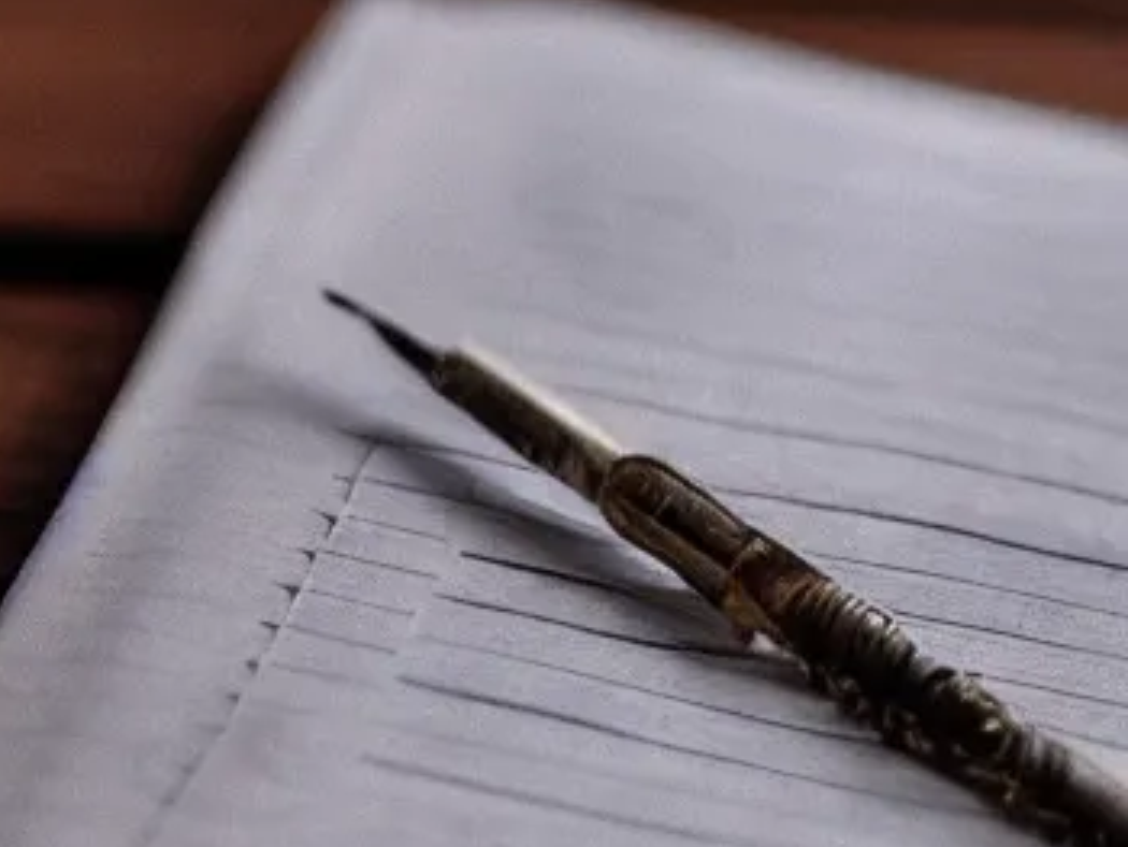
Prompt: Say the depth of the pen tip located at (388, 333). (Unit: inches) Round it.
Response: 15 inches

